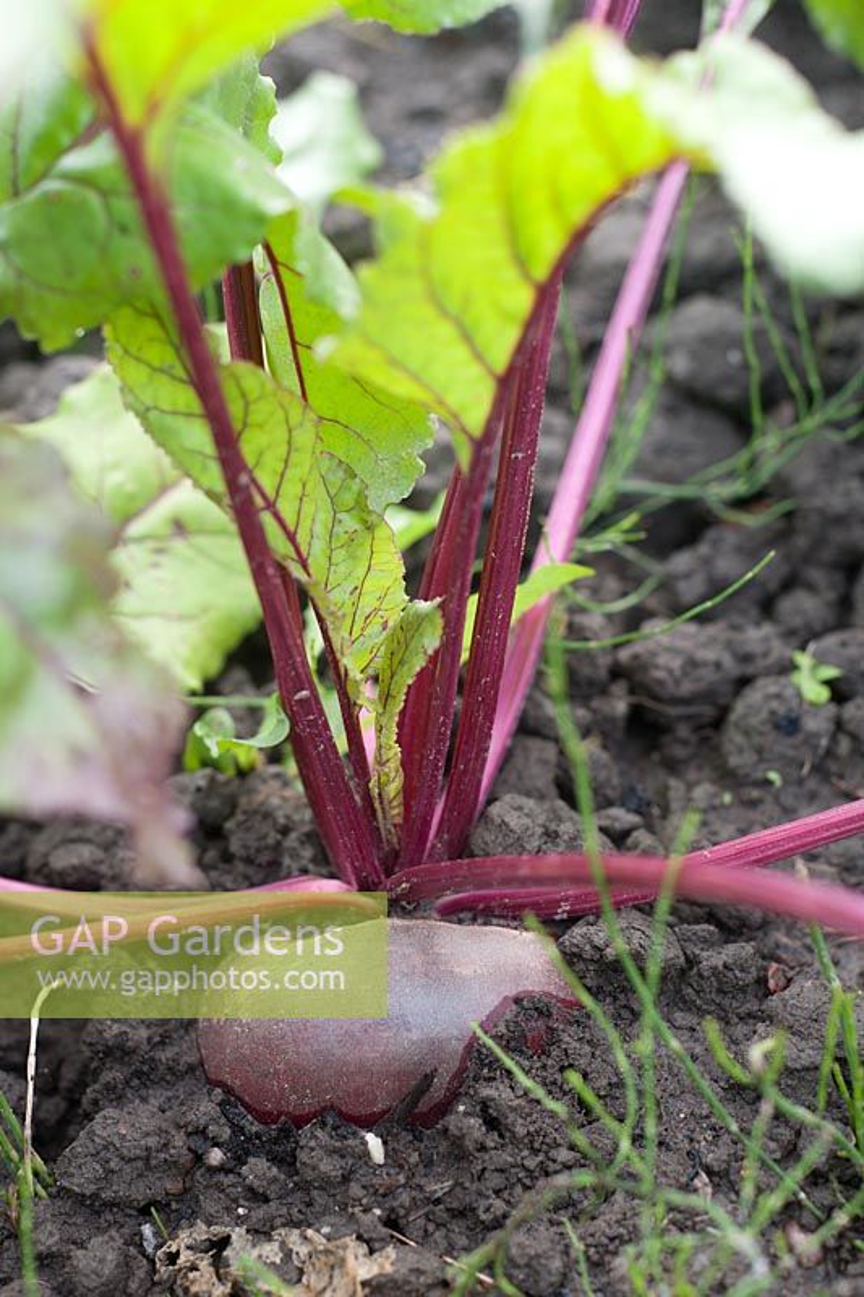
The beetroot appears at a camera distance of 41.4 centimetres.
